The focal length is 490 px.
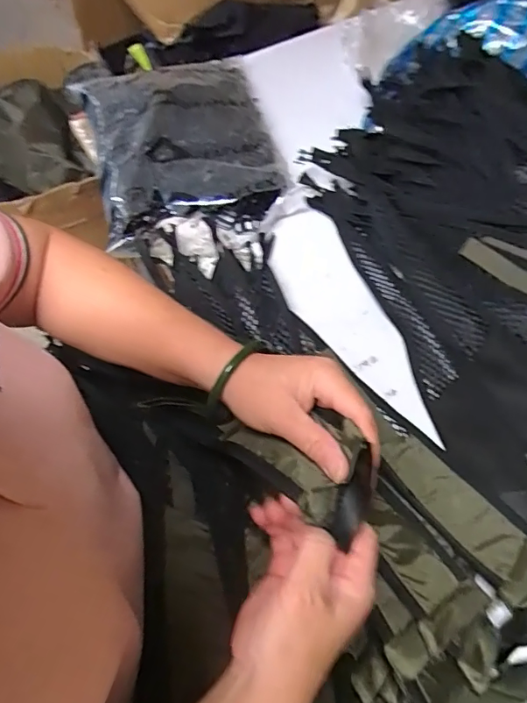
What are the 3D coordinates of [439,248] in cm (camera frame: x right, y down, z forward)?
(20.0, -11.6, 55.0)

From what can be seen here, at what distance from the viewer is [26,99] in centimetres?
114.6

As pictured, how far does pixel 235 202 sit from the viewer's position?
25.47 inches

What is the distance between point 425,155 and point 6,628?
23.75 inches

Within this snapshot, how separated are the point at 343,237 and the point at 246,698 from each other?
51.5 cm

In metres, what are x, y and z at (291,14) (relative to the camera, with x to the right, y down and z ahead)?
(0.063, -0.764, 1.104)

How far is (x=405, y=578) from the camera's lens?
14.69 inches

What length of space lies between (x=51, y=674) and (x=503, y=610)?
0.374 meters

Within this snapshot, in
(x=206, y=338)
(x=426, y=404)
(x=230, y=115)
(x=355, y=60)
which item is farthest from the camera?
(x=355, y=60)

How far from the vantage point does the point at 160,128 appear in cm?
67.8

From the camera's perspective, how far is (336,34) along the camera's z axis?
858 mm

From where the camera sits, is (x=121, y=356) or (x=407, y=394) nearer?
(x=121, y=356)

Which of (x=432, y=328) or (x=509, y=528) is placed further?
(x=432, y=328)

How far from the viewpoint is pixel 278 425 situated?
32.1cm

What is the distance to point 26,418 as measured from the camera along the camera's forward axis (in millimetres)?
296

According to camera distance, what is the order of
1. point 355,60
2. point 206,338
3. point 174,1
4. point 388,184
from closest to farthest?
point 206,338 → point 388,184 → point 355,60 → point 174,1

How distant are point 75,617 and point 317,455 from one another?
0.164 meters

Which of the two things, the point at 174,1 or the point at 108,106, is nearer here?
the point at 108,106

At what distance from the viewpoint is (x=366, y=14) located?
0.842 m

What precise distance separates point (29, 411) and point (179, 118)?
52.9 cm

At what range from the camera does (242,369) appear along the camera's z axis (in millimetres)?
345

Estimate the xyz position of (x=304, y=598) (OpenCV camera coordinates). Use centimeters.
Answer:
(2.4, 14.2, 28.1)

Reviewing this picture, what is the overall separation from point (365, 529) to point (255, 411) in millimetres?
107
